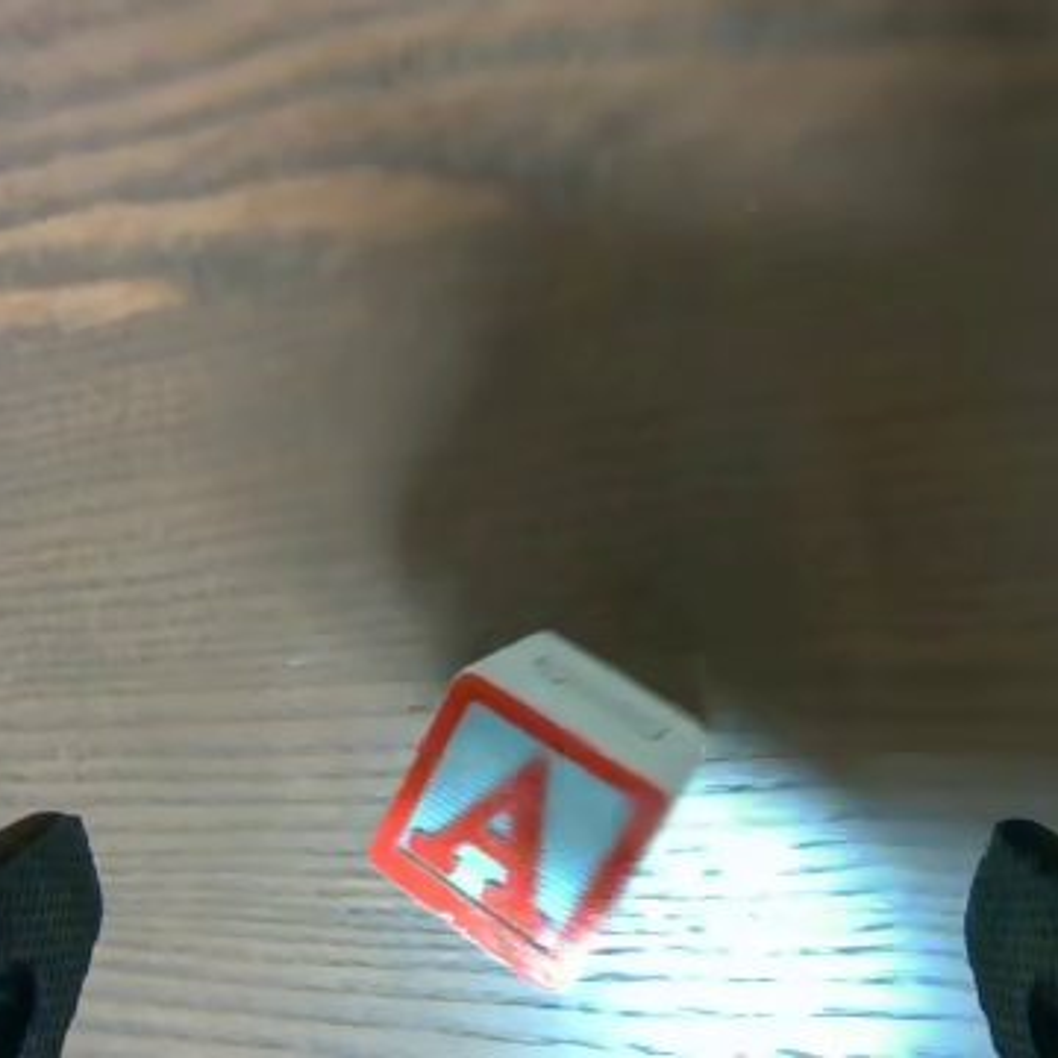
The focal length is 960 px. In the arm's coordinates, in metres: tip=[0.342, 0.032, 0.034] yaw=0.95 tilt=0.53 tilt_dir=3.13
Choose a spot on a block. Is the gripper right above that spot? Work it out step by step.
Block: at (533, 839)
Spot straight below the gripper: (558, 822)
Offset right in the picture: about -0.002 m
Offset up in the picture: about -0.002 m
Picture right, in the arm's axes = (cos(yaw), sin(yaw)) = (cos(0.95), sin(0.95)) = (0.582, 0.813)
Picture up, in the arm's axes = (-sin(yaw), cos(yaw)) = (-0.813, 0.582)
Move = offset right * picture right + offset up * picture up = -0.002 * (0.582, 0.813) + (-0.002) * (-0.813, 0.582) = (0.000, -0.003) m
New position = tip + move = (0.342, 0.032) + (0.000, -0.003) = (0.342, 0.029) m
Length of the move = sqrt(0.000^2 + (-0.003)^2) = 0.003 m
Lined up (within 0.02 m)? 0.003 < 0.02, so yes
